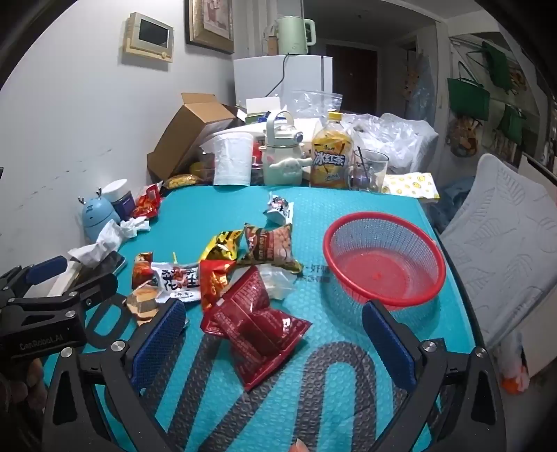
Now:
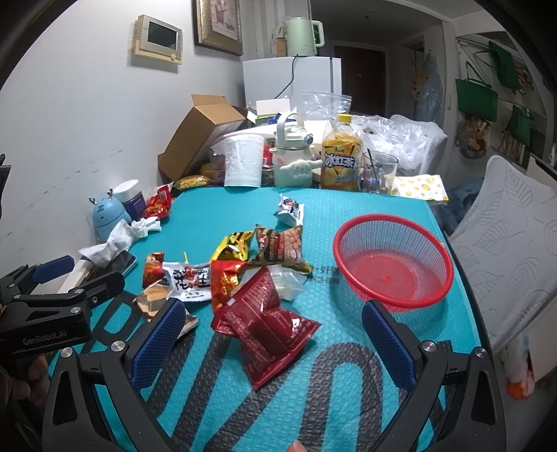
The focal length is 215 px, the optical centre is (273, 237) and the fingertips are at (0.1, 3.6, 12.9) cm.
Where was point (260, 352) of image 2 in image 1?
[250, 353]
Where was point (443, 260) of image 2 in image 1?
[435, 258]
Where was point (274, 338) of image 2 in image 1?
[265, 339]
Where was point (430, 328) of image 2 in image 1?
[423, 326]
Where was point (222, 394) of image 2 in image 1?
[213, 396]
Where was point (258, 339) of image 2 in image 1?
[248, 340]
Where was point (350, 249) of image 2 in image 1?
[340, 248]
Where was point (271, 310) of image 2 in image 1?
[260, 310]
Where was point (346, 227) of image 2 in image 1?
[337, 225]
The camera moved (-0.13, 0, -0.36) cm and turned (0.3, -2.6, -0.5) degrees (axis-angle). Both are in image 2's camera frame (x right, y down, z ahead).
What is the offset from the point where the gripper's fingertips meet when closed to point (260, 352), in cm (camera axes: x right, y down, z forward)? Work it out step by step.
Same point in image 1: (250, 353)
Lens distortion: too large to triangulate
Depth ≈ 18.9 cm
Right of the camera ≈ -1.3 cm
Down from the camera ≈ 11.3 cm
From the fingertips = (right, down, depth) - fingertips = (-1.3, 11.3, 18.9) - (0.1, 3.6, 12.9) = (-1.4, 7.7, 6.0) cm
Between the fingers? no
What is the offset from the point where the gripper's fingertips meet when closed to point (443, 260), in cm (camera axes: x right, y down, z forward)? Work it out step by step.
Same point in image 1: (435, 258)
Lens distortion: too large to triangulate
Depth ≈ 23.6 cm
Right of the camera ≈ 24.3 cm
Down from the camera ≈ 3.3 cm
From the fingertips = (right, down, depth) - fingertips = (24.3, 3.3, 23.6) - (0.1, 3.6, 12.9) = (24.2, -0.3, 10.7) cm
Between the fingers? no
